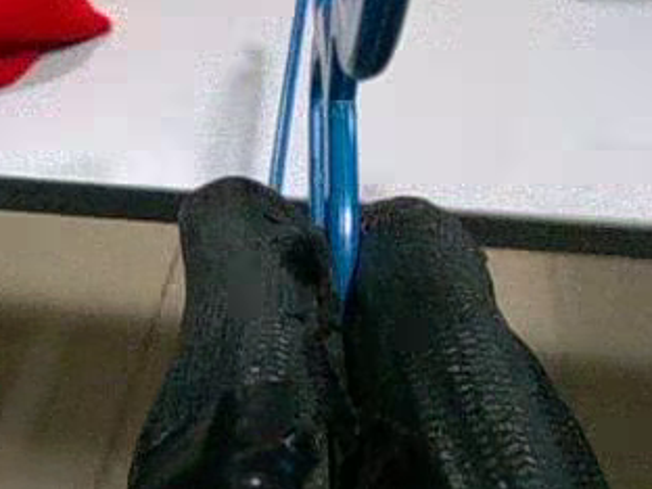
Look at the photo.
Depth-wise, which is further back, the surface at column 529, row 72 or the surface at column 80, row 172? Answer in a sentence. The surface at column 529, row 72 is further away.
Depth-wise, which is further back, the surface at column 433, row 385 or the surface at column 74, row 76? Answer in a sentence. The surface at column 74, row 76 is further away.
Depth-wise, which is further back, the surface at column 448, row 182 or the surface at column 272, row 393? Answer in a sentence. The surface at column 448, row 182 is further away.
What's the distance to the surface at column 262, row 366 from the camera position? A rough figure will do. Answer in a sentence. The surface at column 262, row 366 sits about 0.06 meters away.
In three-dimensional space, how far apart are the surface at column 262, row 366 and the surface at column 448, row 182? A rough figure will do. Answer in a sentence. The distance is about 0.24 meters.
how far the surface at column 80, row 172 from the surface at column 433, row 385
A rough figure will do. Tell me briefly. Roughly 0.25 meters.
